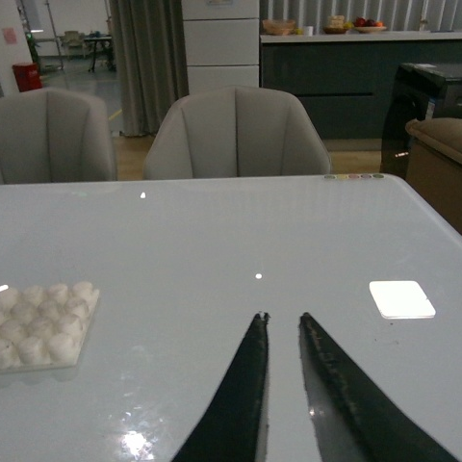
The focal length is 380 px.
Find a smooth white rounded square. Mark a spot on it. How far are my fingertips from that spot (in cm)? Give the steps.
Where the fingertips would meet: pixel (265, 321), depth ≈ 10.0 cm
Smooth white rounded square: pixel (400, 299), depth ≈ 50.5 cm
Forward = object depth - fingertip depth = 50.5 - 10.0 = 40.5 cm
Right of the fingertips ≈ 21.1 cm
Down from the fingertips ≈ 6.2 cm
Distance = √(forward² + right² + down²) = √(40.5² + 21.1² + 6.2²) = 46.1 cm
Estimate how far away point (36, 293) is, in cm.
49.0
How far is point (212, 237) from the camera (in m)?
0.666
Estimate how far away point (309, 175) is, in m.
0.963
